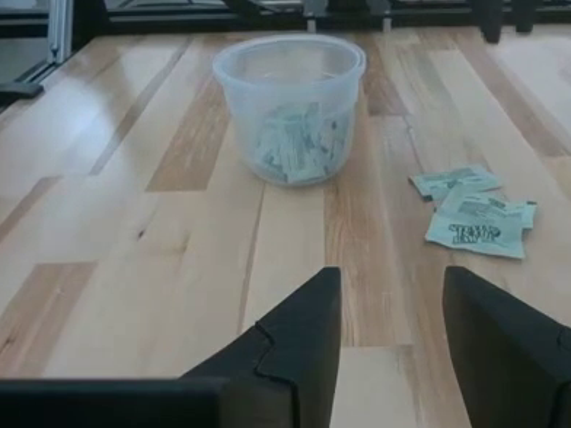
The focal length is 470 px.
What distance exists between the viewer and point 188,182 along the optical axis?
0.374 meters

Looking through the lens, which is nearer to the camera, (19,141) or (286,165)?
(286,165)

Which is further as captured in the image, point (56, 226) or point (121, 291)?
point (56, 226)

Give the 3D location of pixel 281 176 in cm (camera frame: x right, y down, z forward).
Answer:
(-0.1, -2.7, 35.0)

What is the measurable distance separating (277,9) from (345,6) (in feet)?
0.350

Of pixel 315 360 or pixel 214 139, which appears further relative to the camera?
pixel 214 139

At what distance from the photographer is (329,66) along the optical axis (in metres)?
0.359

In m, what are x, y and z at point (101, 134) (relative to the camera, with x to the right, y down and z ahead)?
(-0.166, -0.073, 0.454)

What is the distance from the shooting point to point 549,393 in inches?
2.25

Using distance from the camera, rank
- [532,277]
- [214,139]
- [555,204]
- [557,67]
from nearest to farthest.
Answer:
[532,277], [555,204], [214,139], [557,67]

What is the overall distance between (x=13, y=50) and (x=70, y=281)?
526mm

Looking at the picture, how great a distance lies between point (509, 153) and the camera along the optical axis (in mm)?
371

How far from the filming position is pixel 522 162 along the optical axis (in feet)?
1.173

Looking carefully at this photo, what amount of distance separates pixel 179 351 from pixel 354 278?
10.2cm

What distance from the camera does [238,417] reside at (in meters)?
0.039

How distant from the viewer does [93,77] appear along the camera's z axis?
0.577 m

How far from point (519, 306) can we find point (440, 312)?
0.592ft

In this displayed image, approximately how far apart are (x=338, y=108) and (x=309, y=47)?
3.07 inches

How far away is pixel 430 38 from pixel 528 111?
0.237 meters

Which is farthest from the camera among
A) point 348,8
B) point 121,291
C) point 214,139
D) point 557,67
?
point 348,8

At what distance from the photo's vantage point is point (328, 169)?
0.350 meters

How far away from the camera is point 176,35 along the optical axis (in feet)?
2.278

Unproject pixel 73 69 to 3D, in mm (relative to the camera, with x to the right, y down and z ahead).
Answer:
(-256, -178, 609)
